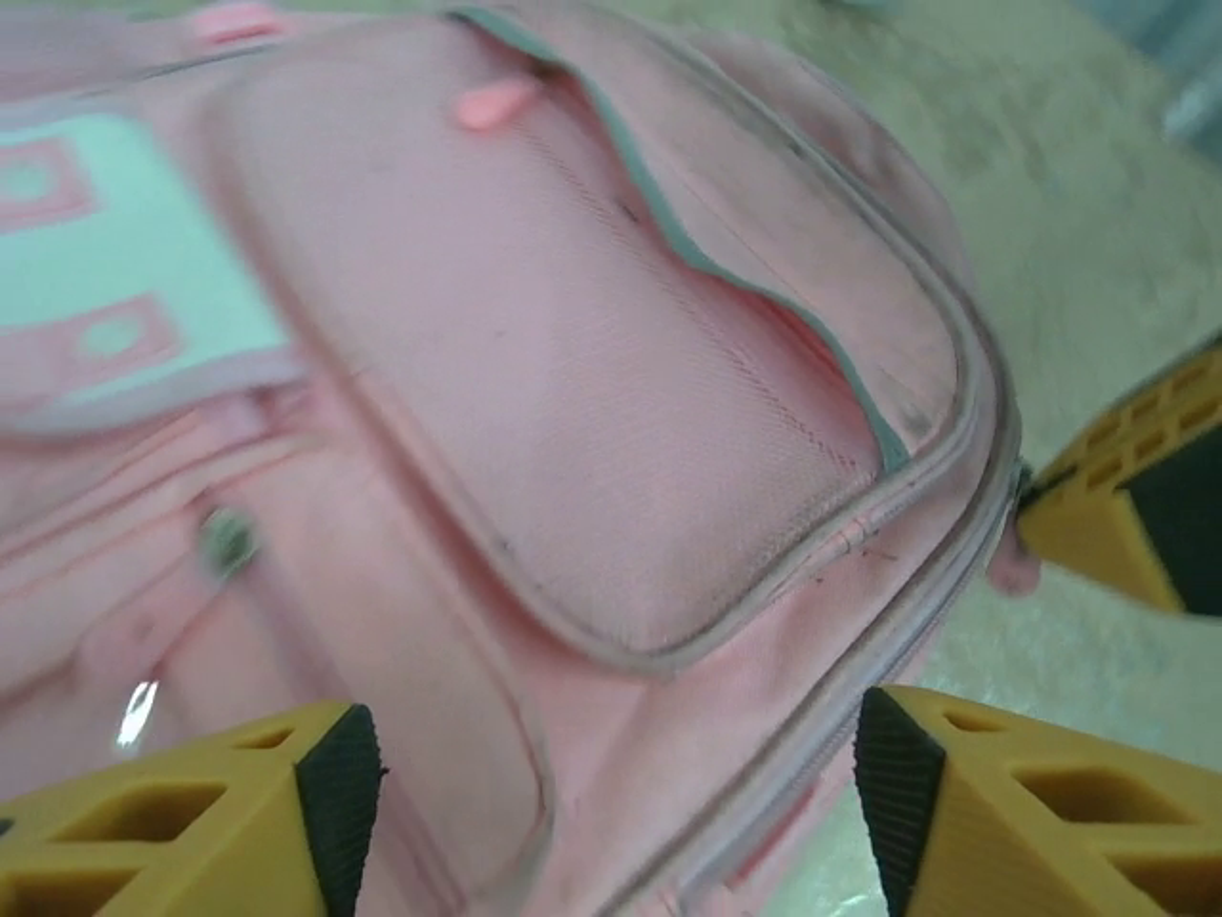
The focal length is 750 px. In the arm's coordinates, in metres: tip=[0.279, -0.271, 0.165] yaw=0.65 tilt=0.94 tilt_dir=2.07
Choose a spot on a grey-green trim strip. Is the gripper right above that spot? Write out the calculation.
Grey-green trim strip: at (541, 46)
Spot straight below the gripper: (544, 763)
Error right in the image ≈ -0.011 m
Error up in the image ≈ 0.217 m
Image right, in the arm's axes = (cos(yaw), sin(yaw)) = (cos(0.65), sin(0.65)) = (0.796, 0.605)
Image up, in the arm's axes = (-sin(yaw), cos(yaw)) = (-0.605, 0.796)
Move = error right * image right + error up * image up = -0.011 * (0.796, 0.605) + 0.217 * (-0.605, 0.796) = (-0.140, 0.166) m
New position = tip + move = (0.279, -0.271) + (-0.140, 0.166) = (0.139, -0.105) m
Distance to move = sqrt((-0.140)^2 + 0.166^2) = 0.217 m
Lined up (within 0.02 m)? 0.217 >= 0.02, so no
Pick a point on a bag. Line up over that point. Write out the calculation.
Bag: at (506, 377)
Spot straight below the gripper: (544, 763)
Error right in the image ≈ -0.014 m
Error up in the image ≈ 0.089 m
Image right, in the arm's axes = (cos(yaw), sin(yaw)) = (cos(0.65), sin(0.65)) = (0.796, 0.605)
Image up, in the arm's axes = (-sin(yaw), cos(yaw)) = (-0.605, 0.796)
Move = error right * image right + error up * image up = -0.014 * (0.796, 0.605) + 0.089 * (-0.605, 0.796) = (-0.065, 0.062) m
New position = tip + move = (0.279, -0.271) + (-0.065, 0.062) = (0.214, -0.209) m
Distance to move = sqrt((-0.065)^2 + 0.062^2) = 0.090 m
Lined up before moving (within 0.02 m)? 0.090 >= 0.02, so no
